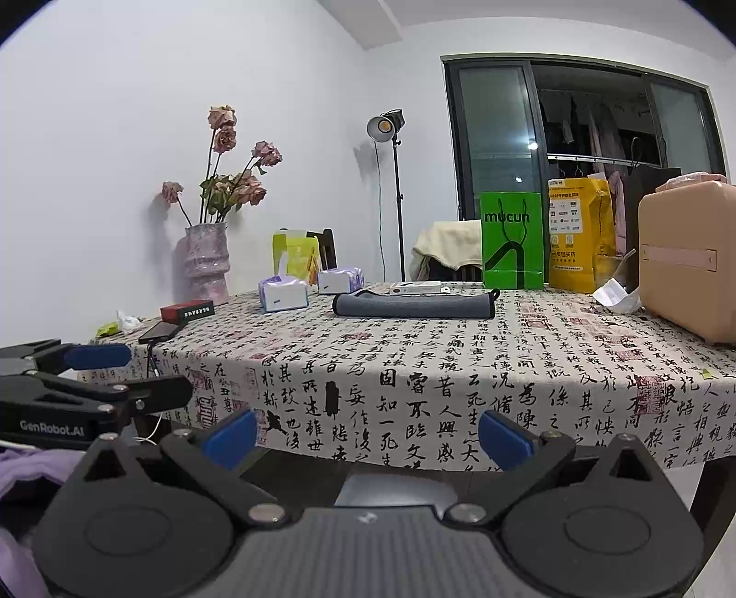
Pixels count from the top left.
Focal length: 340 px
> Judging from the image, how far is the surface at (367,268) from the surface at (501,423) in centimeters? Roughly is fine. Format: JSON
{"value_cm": 208}
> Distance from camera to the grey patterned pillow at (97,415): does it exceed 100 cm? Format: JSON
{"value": null}
